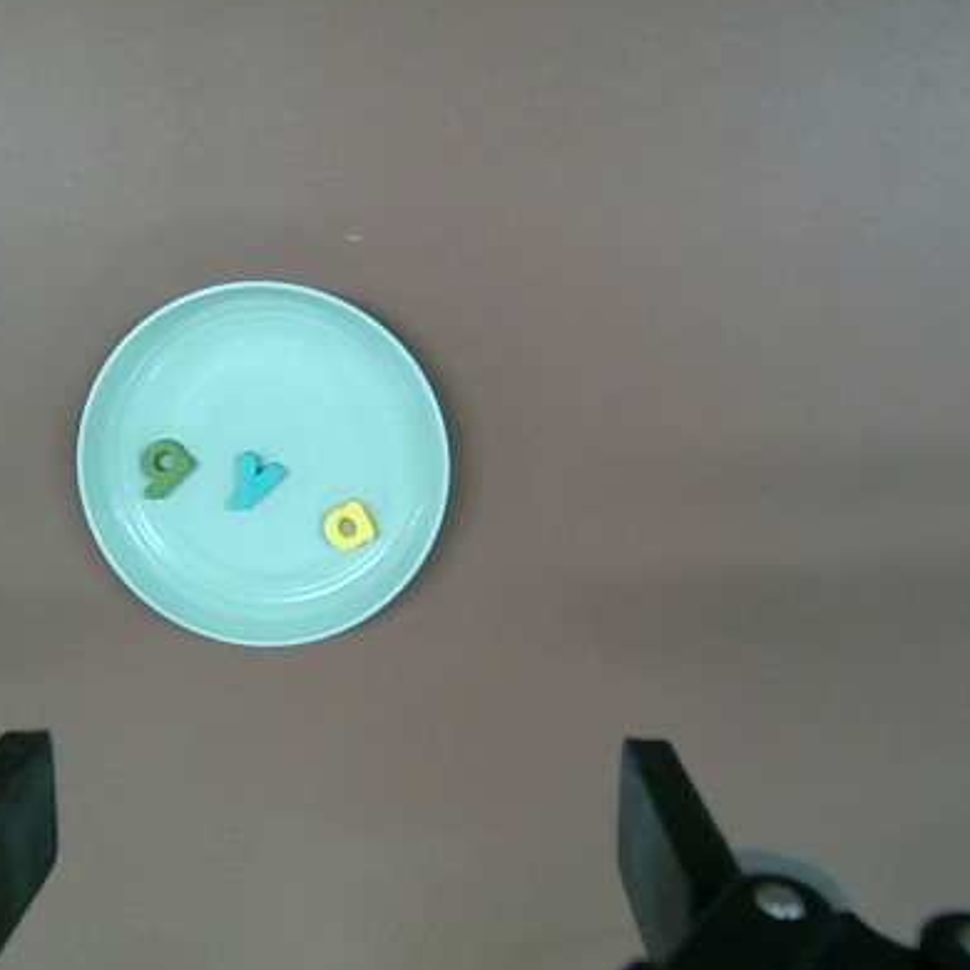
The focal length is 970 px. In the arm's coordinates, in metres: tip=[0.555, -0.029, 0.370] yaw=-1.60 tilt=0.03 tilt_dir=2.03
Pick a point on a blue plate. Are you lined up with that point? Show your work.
Blue plate: pixel (299, 411)
Spot straight below the gripper: (400, 433)
Offset right in the image ~ -0.054 m
Offset up in the image ~ 0.012 m
Image right, in the arm's axes = (cos(yaw), sin(yaw)) = (cos(-1.60), sin(-1.60)) = (-0.029, -1.000)
Image up, in the arm's axes = (-sin(yaw), cos(yaw)) = (1.000, -0.029)
Move = offset right * image right + offset up * image up = -0.054 * (-0.029, -1.000) + 0.012 * (1.000, -0.029) = (0.014, 0.054) m
Target = tip + move = (0.555, -0.029) + (0.014, 0.054) = (0.569, 0.025) m
Length of the move = sqrt(0.014**2 + 0.054**2) = 0.056 m
Lined up (within 0.02 m)? 0.056 >= 0.02, so no
